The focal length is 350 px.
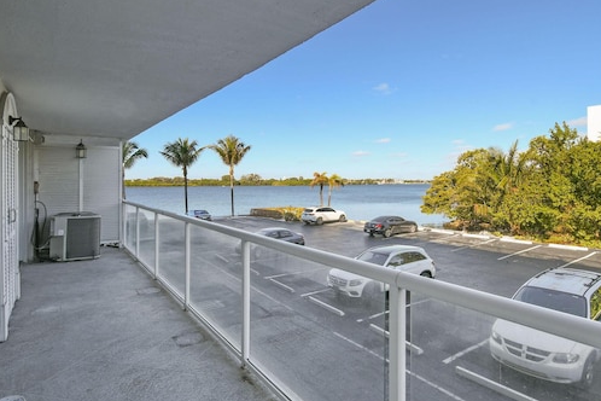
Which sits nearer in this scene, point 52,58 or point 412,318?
point 412,318

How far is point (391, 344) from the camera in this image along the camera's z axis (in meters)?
1.29

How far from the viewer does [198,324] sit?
3.11 metres

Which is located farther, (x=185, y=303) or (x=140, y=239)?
(x=140, y=239)

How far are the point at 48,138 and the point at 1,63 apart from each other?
3.95 m

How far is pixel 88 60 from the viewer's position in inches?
109

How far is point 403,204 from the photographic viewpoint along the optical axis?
47967 millimetres

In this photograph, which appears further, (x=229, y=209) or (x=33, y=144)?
(x=229, y=209)

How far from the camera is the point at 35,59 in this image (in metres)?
2.76

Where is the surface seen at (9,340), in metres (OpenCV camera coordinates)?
(-2.30, 1.10, 2.85)

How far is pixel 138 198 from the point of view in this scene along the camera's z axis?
5079 centimetres

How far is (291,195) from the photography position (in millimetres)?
67891

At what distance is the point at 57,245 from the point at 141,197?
52.2 meters

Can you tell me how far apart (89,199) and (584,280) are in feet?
28.3

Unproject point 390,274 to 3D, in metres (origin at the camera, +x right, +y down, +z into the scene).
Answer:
(0.33, 0.27, 1.31)

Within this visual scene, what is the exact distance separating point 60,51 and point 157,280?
2.83 metres

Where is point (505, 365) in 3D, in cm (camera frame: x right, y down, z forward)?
(55, 44, 96)

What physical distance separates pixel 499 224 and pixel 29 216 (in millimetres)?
23742

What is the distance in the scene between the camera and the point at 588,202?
19.3 metres

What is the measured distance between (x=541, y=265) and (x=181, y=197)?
2184 inches

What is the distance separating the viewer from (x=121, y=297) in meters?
3.91

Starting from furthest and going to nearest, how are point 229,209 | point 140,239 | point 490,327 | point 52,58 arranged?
point 229,209
point 140,239
point 52,58
point 490,327

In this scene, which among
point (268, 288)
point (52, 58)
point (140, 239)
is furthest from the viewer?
point (140, 239)
